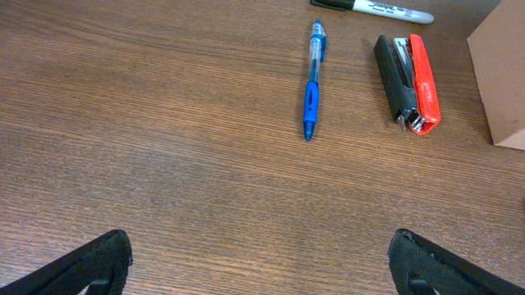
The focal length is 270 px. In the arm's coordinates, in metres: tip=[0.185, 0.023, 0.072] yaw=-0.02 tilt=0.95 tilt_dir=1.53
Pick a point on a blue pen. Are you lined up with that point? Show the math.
Blue pen: at (317, 40)
Spot straight below the gripper: (255, 263)
Error right in the picture: about 0.054 m
Error up in the picture: about 0.198 m
Picture right, in the arm's axes = (cos(yaw), sin(yaw)) = (cos(-0.02), sin(-0.02)) = (1.000, -0.020)
Picture up, in the arm's axes = (-sin(yaw), cos(yaw)) = (0.020, 1.000)
Move = error right * picture right + error up * picture up = 0.054 * (1.000, -0.020) + 0.198 * (0.020, 1.000) = (0.058, 0.197) m
New position = tip + move = (0.185, 0.023) + (0.058, 0.197) = (0.243, 0.220) m
Length of the move = sqrt(0.058^2 + 0.197^2) = 0.205 m
Lined up (within 0.02 m)? 0.205 >= 0.02, so no
